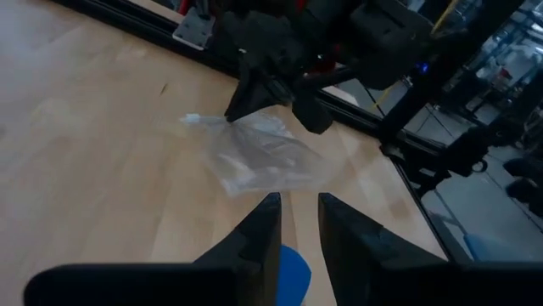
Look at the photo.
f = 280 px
The bandage at (292,271) sits 217 millimetres from the camera.
